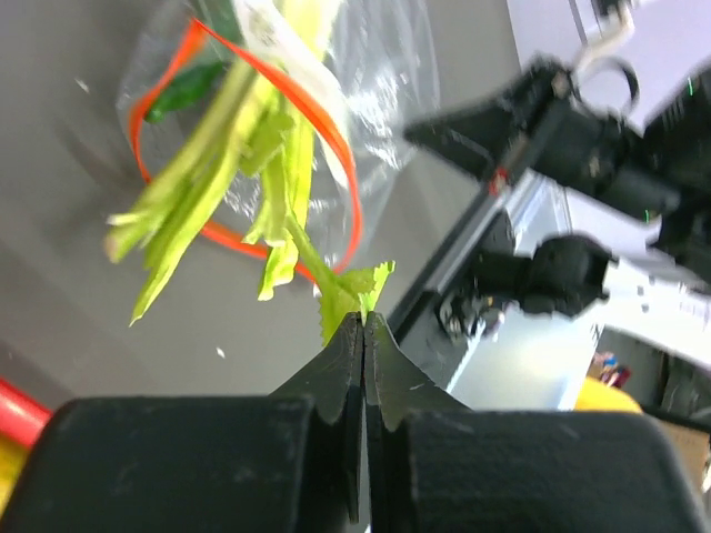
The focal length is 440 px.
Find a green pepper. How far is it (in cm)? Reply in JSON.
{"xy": [193, 83], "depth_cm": 25.7}
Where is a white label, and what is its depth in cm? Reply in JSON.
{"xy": [272, 39], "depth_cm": 21.3}
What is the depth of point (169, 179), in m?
0.223
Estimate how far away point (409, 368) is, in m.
0.095
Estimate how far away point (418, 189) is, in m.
0.466
